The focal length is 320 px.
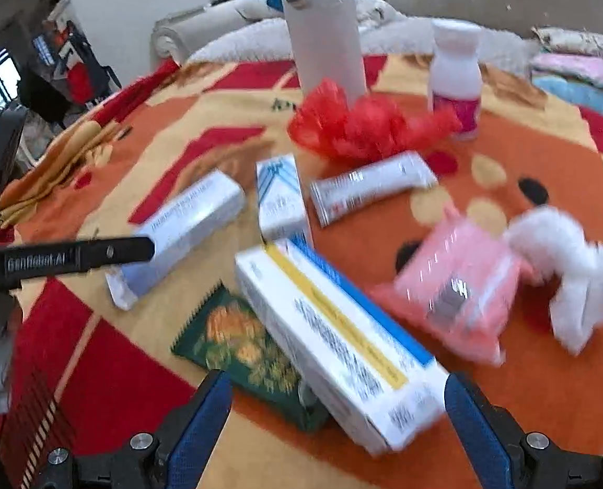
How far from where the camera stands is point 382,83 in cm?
35.0

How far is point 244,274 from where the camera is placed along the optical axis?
6.58 inches

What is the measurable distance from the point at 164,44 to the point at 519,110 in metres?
1.665

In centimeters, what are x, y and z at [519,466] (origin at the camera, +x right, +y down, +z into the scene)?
(5.2, 5.2, 5.0)

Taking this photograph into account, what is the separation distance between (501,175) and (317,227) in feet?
0.495

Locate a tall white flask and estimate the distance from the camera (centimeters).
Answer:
[322, 24], 23.0 centimeters

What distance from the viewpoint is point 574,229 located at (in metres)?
0.125

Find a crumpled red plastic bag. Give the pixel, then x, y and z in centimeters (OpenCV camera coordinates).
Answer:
(368, 126), at (4.6, -8.7, 22.0)

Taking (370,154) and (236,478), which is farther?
(370,154)

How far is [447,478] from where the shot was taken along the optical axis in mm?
104

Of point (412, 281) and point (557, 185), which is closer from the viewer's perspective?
point (412, 281)

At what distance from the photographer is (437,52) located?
22.2 cm

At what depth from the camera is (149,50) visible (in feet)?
4.478

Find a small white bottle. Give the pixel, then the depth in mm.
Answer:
(456,71), 216 mm

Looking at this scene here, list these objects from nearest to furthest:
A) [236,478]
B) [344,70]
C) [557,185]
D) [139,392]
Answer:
[236,478] → [139,392] → [557,185] → [344,70]

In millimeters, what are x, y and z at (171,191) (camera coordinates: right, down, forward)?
(-127, -55, 296)

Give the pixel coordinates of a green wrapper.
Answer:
[241,353]

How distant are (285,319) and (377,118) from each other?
0.527 feet

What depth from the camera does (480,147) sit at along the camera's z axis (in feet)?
0.793

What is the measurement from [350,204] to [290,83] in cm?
28.1

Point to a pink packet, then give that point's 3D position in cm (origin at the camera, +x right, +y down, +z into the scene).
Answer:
(456, 296), at (7.1, 2.2, 13.5)

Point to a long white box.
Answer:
(196, 219)

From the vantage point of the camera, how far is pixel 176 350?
16.8 centimetres
